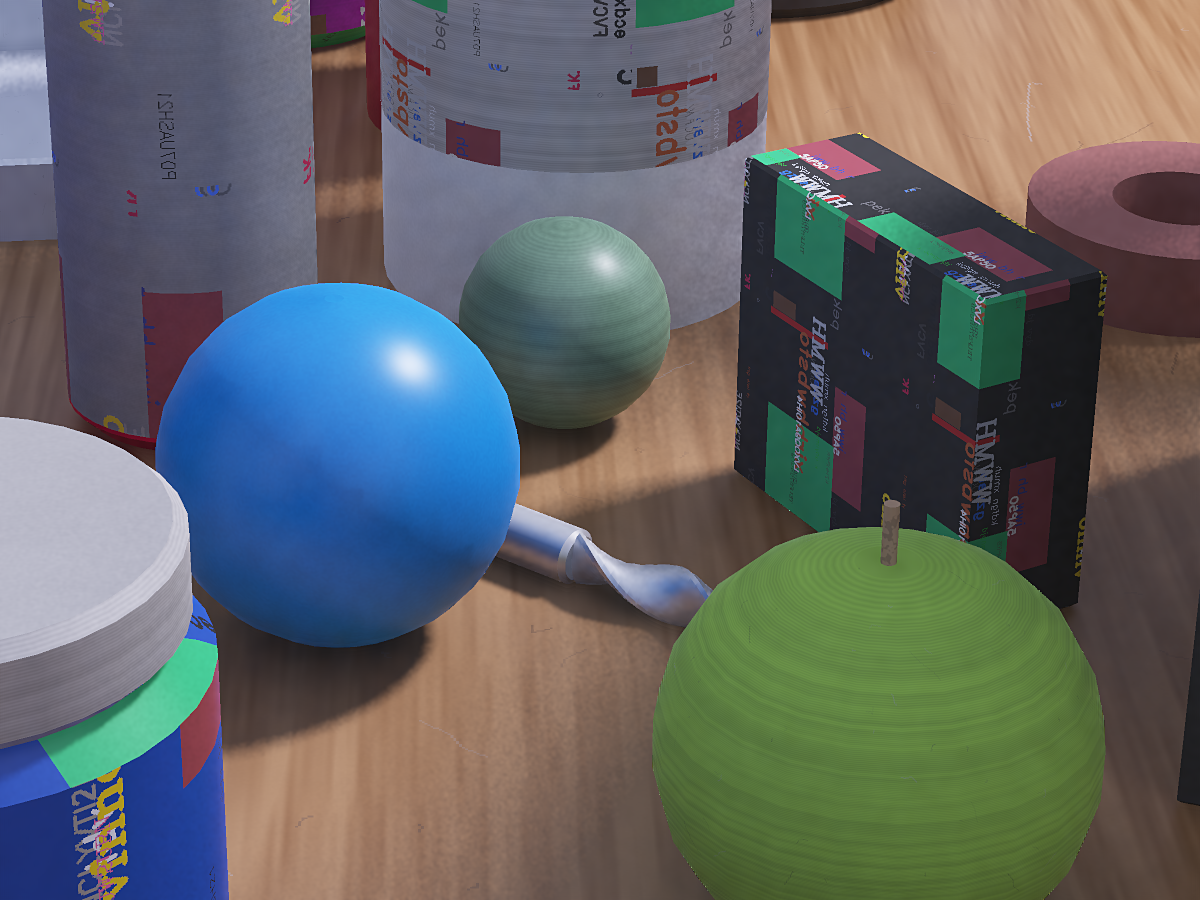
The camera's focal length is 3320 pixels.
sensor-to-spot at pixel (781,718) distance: 49.6 centimeters.
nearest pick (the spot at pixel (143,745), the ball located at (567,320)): The spot at pixel (143,745).
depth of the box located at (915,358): 61.2 centimeters.
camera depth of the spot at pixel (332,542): 57.8 centimeters.
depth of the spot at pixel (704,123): 72.4 centimeters.
